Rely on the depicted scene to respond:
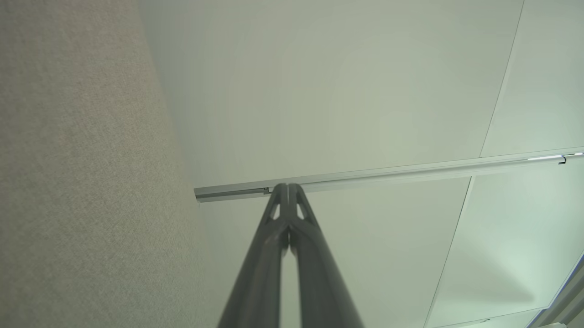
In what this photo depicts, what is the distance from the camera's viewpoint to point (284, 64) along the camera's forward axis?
0.595 m

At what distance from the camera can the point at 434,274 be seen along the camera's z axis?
1.060 metres

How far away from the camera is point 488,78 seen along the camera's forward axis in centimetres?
67.1

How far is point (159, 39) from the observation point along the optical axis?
1.754 feet

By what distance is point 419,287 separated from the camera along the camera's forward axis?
1085 millimetres

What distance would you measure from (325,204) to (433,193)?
1.396ft

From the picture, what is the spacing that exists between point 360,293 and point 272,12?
3.793 ft

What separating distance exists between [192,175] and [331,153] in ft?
1.469

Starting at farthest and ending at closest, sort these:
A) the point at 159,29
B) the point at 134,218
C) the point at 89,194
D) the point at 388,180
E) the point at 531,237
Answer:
the point at 531,237 → the point at 388,180 → the point at 159,29 → the point at 134,218 → the point at 89,194

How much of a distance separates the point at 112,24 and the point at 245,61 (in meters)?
0.385

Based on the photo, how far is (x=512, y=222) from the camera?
962 millimetres

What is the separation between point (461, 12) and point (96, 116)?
84.0 centimetres

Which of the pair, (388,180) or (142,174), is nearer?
(142,174)

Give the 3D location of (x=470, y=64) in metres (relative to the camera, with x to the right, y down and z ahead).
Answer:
(0.531, -0.324, 0.646)

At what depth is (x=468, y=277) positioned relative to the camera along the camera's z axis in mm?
1099

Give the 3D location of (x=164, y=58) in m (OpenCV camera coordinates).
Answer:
(-0.327, -0.288, 0.554)

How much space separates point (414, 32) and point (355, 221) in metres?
0.636

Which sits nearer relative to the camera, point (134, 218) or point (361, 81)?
point (134, 218)

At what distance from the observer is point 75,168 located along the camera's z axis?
162 millimetres

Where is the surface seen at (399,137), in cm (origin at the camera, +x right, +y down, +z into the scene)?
(34.8, -11.4, 72.5)

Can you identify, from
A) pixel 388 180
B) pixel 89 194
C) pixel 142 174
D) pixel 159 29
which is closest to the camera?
pixel 89 194

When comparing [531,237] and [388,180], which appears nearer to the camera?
[388,180]

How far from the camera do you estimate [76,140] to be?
0.166 m
